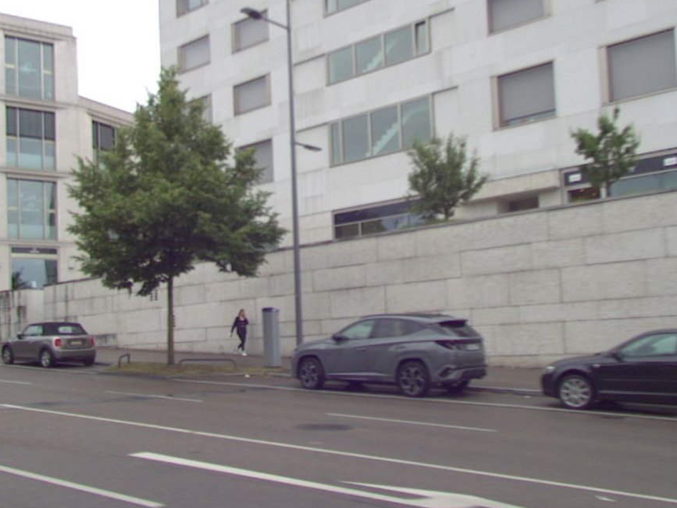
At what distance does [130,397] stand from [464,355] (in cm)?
679

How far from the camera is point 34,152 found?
51.5 m

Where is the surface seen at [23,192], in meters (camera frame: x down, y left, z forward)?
(-3.63, 19.06, 46.47)

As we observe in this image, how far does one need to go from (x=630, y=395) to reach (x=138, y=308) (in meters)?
23.7

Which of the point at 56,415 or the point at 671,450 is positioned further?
the point at 56,415

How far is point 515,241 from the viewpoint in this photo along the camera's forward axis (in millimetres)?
22674

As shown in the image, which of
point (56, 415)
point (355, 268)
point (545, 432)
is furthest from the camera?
point (355, 268)

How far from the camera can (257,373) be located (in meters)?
21.1

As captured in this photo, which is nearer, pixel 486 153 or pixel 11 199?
pixel 486 153

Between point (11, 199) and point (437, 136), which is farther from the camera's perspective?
point (11, 199)

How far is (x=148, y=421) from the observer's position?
1155 centimetres

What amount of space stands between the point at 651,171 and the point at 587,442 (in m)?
17.1

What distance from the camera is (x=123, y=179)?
22.1 m

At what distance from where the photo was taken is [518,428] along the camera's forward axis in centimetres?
1147

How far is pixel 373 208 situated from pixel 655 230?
43.5ft

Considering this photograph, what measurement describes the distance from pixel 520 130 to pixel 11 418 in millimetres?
21115

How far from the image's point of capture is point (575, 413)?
13675 mm

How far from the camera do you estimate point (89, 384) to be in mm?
19104

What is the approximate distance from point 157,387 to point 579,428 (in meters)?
10.3

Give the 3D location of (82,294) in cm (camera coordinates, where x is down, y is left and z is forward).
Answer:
(180, 1184, 3547)

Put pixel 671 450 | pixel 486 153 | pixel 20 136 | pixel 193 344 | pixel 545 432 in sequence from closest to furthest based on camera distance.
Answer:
1. pixel 671 450
2. pixel 545 432
3. pixel 486 153
4. pixel 193 344
5. pixel 20 136

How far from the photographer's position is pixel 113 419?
11731 millimetres

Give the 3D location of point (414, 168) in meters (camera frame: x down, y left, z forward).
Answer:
(-3.17, -2.88, 30.66)
